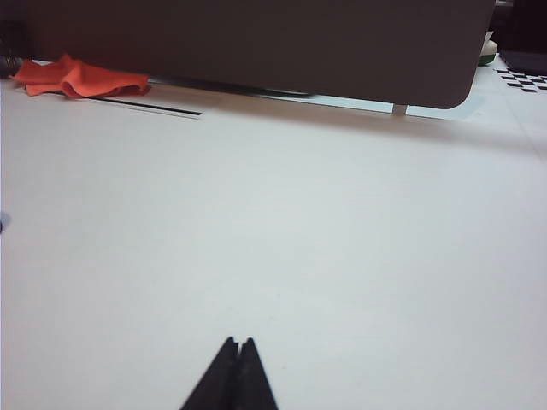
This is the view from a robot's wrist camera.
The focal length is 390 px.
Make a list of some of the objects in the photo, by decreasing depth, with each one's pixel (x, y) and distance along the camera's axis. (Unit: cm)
black and white checkerboard: [532, 84]; 90.4 cm
orange cloth: [74, 78]; 70.9 cm

